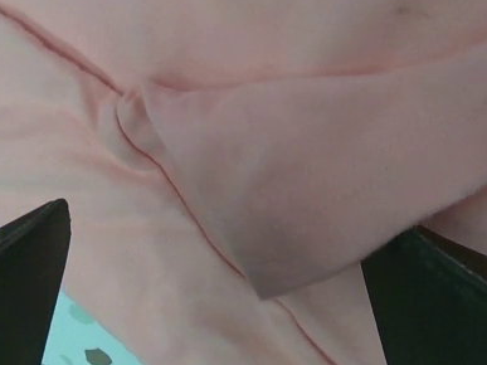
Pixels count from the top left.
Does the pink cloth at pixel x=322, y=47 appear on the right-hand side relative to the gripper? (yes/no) Yes.
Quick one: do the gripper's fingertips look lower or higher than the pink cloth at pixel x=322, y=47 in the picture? Lower.
